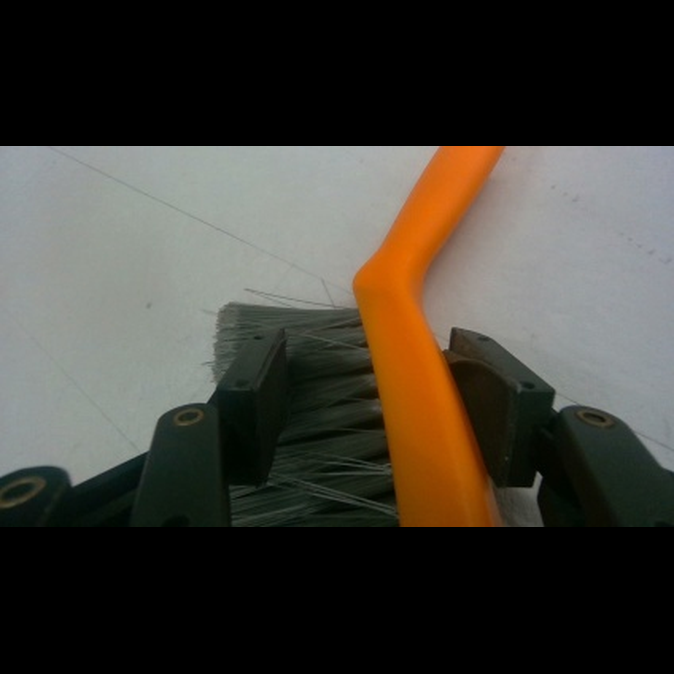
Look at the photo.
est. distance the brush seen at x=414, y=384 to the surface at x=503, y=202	9.2 cm
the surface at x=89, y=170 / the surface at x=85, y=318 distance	11.1 cm
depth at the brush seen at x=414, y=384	8.2 cm
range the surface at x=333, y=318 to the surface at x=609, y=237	9.7 cm
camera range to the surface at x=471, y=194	10.8 cm
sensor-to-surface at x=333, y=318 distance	11.0 cm
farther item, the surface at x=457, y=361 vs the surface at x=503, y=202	The surface at x=503, y=202
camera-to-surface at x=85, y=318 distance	16.2 cm
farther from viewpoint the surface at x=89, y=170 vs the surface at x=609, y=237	The surface at x=89, y=170
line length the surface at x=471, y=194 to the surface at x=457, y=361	5.6 cm
